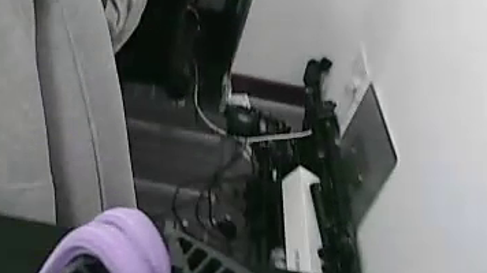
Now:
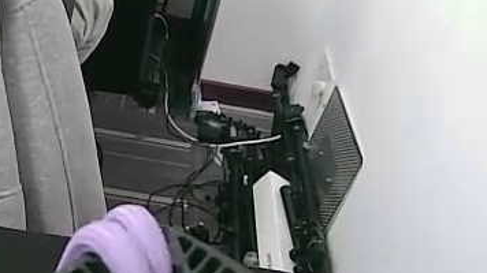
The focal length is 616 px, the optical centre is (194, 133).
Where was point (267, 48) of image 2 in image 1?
[300, 42]
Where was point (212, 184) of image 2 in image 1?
[241, 179]
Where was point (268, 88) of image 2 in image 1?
[300, 83]
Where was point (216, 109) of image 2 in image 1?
[246, 103]
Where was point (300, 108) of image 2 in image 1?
[332, 105]
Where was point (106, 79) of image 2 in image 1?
[136, 71]
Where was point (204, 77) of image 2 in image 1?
[235, 70]
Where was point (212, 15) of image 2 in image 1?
[245, 8]
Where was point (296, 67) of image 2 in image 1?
[328, 63]
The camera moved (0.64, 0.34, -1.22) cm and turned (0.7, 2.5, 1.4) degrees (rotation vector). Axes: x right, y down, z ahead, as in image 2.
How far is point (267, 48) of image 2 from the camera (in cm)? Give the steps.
In image 1: (300, 42)
Lens distortion: small
Without the rotation = (300, 42) rotated by (-0.7, -2.5, -1.4) degrees = (270, 48)
Disparity in x = 270 - 267 = 3 px, too small to triangulate
Depth by eye ≈ 189.5 cm
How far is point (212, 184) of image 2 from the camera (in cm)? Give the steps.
In image 1: (241, 179)
Lens distortion: small
Without the rotation = (241, 179) rotated by (-0.7, -2.5, -1.4) degrees = (215, 186)
Disparity in x = 215 - 212 = 3 px, too small to triangulate
Depth by eye ≈ 171.1 cm
